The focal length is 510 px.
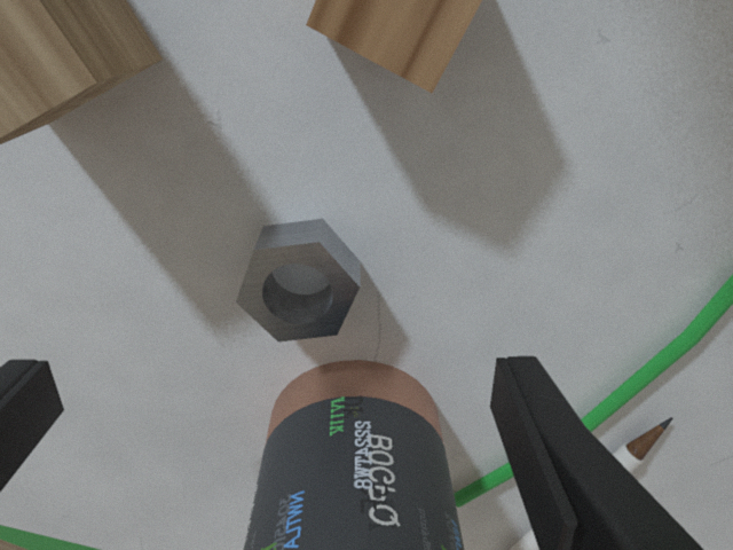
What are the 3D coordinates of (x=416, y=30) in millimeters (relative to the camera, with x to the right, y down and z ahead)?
(8, -40, 83)

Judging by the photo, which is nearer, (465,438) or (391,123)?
(391,123)

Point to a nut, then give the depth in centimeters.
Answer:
(294, 307), 12.8 centimeters

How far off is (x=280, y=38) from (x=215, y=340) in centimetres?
8.0

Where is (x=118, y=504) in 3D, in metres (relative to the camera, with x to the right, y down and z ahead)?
(-0.086, 0.079, 0.175)

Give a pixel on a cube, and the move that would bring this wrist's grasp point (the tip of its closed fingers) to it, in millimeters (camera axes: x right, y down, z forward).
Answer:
[64, 57], offset (-28, -55, -23)

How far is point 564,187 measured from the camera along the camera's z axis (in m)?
0.121

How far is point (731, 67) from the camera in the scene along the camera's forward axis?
0.108 metres

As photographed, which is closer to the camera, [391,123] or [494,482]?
[391,123]

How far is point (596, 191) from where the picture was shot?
122 millimetres

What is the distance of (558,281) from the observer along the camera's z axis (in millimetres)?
134

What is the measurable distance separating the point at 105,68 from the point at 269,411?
0.105m

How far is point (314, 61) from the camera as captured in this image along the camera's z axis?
0.350ft

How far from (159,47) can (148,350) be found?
0.080 m

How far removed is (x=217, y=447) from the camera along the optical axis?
0.162 meters

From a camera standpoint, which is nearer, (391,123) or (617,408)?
(391,123)

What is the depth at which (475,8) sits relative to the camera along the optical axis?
81 millimetres

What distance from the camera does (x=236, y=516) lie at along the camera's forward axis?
0.179 metres
